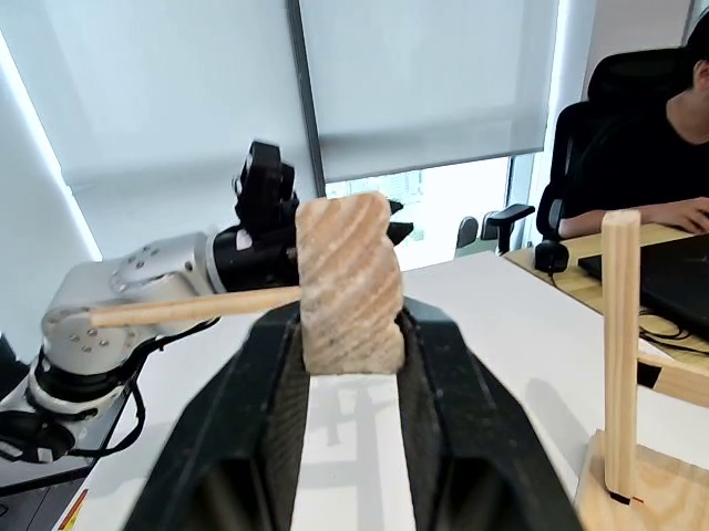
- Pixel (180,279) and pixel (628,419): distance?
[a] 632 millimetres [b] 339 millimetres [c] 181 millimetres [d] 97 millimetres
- [b] 339 millimetres
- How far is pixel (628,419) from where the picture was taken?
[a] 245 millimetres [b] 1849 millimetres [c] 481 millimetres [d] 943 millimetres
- [a] 245 millimetres
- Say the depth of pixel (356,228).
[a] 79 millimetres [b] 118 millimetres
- [a] 79 millimetres
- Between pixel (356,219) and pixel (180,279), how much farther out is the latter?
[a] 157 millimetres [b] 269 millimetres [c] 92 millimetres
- [a] 157 millimetres
